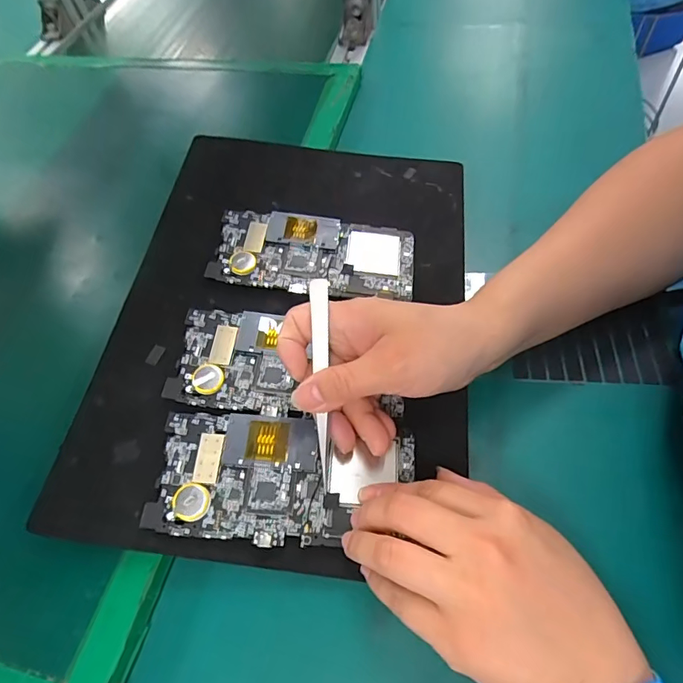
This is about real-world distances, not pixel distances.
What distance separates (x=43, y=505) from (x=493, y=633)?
24.9 centimetres

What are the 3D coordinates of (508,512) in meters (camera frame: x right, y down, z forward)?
(0.078, 0.081, 0.211)

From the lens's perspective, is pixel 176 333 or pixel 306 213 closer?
pixel 176 333

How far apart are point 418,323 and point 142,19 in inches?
60.04

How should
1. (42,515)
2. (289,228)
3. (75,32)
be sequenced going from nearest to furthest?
(42,515)
(289,228)
(75,32)

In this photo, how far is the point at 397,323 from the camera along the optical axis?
24.4 cm

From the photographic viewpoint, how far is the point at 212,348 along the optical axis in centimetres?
30.5

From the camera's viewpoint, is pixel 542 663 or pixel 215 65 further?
pixel 215 65

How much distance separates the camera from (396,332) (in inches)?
9.52

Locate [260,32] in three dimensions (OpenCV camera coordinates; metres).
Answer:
(-0.235, -0.891, 1.293)

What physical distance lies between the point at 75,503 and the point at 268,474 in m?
0.11

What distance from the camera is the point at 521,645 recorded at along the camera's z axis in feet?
0.60

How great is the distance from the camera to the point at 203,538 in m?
0.25

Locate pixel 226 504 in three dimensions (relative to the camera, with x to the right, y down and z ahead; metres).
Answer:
(-0.068, 0.096, 0.263)

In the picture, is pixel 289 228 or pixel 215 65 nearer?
pixel 289 228

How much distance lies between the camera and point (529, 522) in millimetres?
209

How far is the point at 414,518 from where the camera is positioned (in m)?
0.21

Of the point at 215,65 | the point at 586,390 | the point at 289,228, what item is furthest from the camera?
the point at 215,65

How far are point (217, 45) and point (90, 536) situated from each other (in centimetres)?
150.7

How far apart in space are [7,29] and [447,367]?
0.76 metres

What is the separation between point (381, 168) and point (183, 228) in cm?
18.4

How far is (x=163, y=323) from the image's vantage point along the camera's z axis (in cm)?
32.4

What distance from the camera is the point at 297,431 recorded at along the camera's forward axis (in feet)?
0.94
